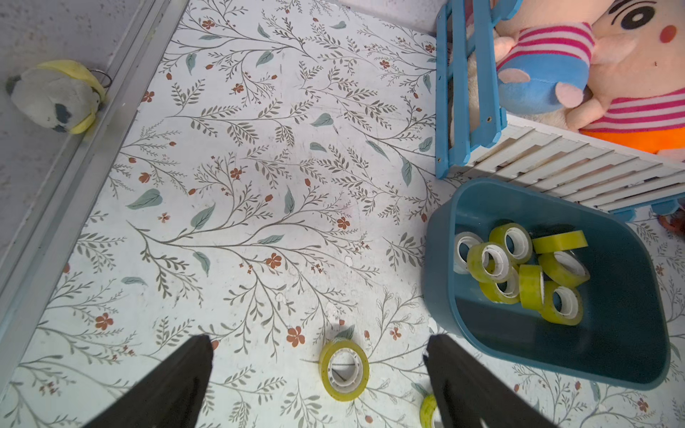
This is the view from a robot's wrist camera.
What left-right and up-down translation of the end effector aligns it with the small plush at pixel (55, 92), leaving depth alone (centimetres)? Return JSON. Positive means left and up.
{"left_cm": 27.9, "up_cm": 8.0}
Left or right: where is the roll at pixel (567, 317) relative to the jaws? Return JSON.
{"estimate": "right"}
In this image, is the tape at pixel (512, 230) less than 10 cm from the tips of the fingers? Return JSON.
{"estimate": false}
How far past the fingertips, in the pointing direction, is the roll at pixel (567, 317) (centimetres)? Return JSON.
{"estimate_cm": 13.6}
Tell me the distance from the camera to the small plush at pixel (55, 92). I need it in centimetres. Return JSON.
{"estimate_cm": 24.7}
